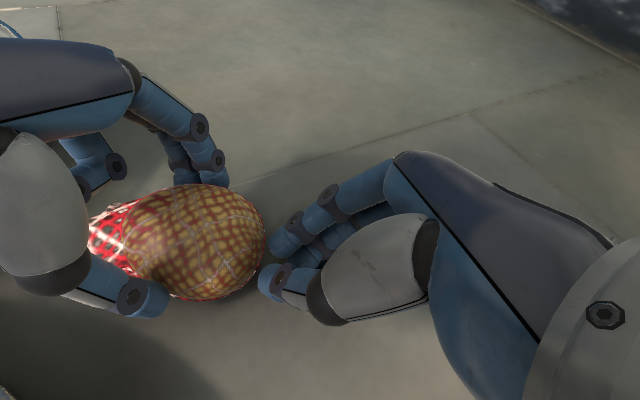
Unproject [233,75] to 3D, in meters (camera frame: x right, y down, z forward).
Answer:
(-0.078, -0.113, 0.290)

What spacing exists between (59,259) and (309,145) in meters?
0.177

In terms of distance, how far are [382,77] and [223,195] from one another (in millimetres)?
228

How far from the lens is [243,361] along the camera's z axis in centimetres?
14.9

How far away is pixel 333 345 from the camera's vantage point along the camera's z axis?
0.516ft

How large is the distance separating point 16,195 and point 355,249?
0.083 meters

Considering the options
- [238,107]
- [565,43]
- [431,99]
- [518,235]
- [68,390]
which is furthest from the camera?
[565,43]

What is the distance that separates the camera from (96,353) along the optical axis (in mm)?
145

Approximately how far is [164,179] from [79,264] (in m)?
0.120

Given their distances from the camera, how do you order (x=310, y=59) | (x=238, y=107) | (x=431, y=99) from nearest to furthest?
(x=238, y=107) → (x=431, y=99) → (x=310, y=59)

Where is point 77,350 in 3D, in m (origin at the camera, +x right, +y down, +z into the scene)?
(-0.109, 0.068, 0.145)

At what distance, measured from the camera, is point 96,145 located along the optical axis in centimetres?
13.3

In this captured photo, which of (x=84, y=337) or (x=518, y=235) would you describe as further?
(x=84, y=337)

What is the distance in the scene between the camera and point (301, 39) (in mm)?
345

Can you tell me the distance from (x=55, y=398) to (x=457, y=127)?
0.306 metres

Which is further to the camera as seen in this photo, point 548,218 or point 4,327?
point 4,327

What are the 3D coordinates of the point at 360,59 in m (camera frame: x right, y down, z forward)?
(0.042, -0.145, 0.331)

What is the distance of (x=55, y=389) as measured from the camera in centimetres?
13.5

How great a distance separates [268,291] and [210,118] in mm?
168

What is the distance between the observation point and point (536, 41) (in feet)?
1.326

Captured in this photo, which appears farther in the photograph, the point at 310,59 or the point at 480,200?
the point at 310,59

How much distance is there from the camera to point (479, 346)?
5.9 centimetres

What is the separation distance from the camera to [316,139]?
249 millimetres
